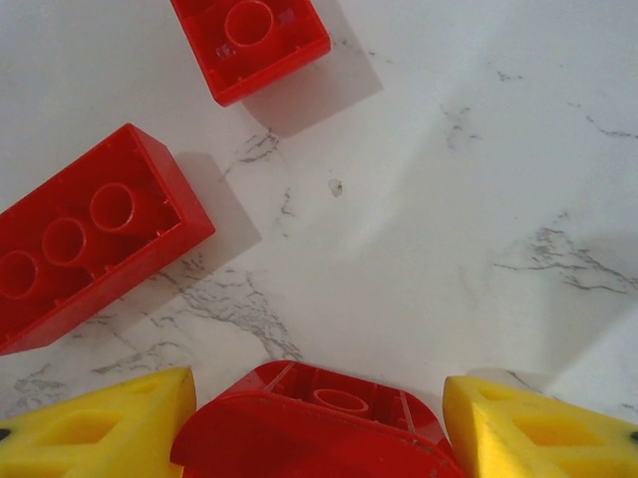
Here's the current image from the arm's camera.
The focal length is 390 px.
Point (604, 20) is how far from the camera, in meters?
0.107 m

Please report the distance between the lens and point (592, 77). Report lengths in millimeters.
106 mm

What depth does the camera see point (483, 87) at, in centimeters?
11.0 cm

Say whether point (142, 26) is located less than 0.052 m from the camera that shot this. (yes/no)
No

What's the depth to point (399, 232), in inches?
4.3 in

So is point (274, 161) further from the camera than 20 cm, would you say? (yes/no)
No

